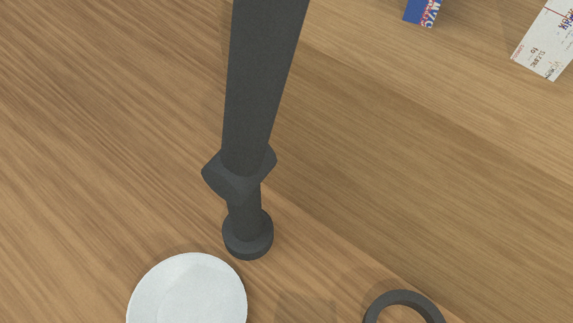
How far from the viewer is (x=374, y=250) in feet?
1.792

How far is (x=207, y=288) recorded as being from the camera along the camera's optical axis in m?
0.534

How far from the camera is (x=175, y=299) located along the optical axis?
525mm

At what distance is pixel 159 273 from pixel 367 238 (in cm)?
27.5

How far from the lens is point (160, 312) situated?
516mm

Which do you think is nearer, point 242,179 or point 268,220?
point 242,179

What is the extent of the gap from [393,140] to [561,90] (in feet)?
0.451

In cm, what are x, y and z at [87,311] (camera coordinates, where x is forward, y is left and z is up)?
(51.7, 25.3, -19.1)

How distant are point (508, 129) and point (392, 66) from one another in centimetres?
10.1

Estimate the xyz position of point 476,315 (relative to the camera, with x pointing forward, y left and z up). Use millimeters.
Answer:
(493, -231, -186)

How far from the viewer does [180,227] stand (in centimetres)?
58.2

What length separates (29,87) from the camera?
28.08 inches

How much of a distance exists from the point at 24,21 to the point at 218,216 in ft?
1.929

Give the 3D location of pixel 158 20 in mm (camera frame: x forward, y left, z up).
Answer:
(817, 258, 283)

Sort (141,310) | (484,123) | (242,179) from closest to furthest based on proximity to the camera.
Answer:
1. (484,123)
2. (242,179)
3. (141,310)

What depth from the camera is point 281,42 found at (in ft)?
0.742

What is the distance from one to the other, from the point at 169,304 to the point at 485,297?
0.379 m

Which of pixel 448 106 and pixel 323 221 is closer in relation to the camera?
pixel 448 106

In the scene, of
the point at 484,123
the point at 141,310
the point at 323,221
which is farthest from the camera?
the point at 323,221

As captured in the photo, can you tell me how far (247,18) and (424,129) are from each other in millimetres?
186

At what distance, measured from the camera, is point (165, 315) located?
51.4 cm

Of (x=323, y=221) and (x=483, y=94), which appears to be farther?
(x=323, y=221)

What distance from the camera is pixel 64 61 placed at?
0.748m
